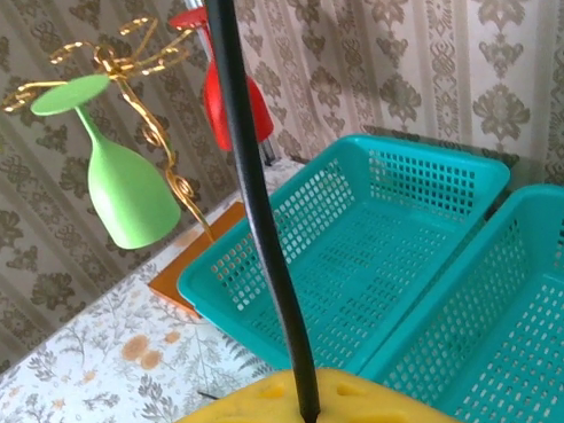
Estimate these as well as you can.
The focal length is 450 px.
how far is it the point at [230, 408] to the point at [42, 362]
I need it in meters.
That's roughly 0.695 m.
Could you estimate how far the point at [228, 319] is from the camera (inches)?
I'd estimate 18.2 in.
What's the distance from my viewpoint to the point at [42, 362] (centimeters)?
The camera is 65.3 cm from the point at [42, 362].
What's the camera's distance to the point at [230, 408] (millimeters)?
74 mm from the camera.
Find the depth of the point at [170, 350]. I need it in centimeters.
That's 59.7 cm.
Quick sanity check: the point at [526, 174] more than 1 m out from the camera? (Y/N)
N
